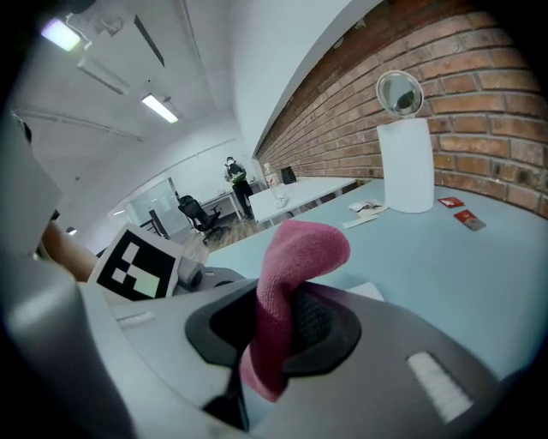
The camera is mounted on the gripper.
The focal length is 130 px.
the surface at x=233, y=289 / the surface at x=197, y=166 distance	4.344 meters.
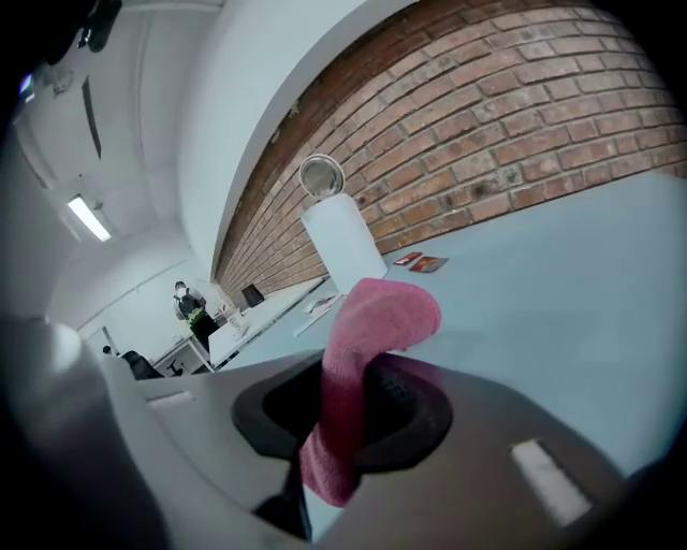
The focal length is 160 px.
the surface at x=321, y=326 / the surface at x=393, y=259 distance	0.277 meters.
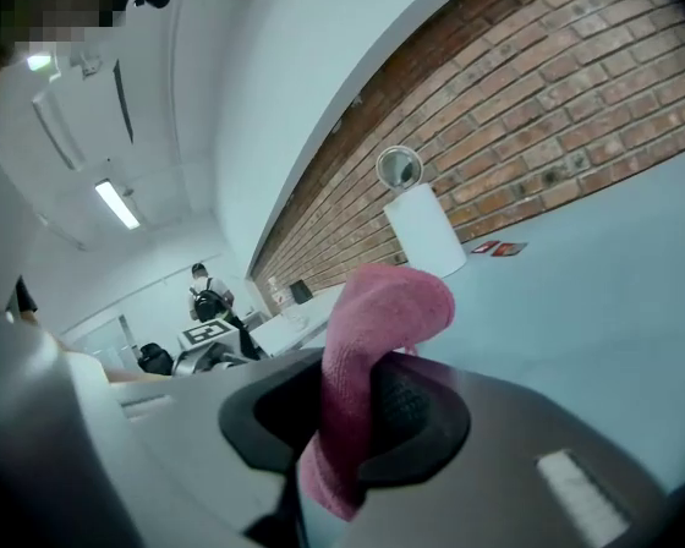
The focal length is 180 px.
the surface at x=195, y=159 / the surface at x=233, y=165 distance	1.320 meters.
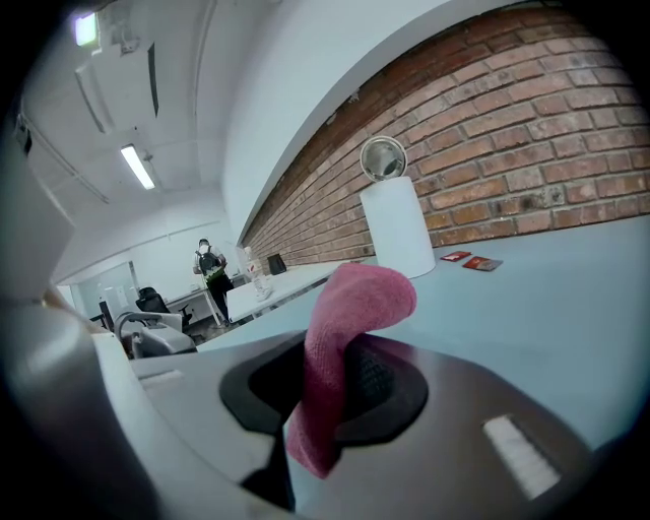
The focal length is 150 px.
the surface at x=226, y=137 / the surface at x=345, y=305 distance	2.844 meters.
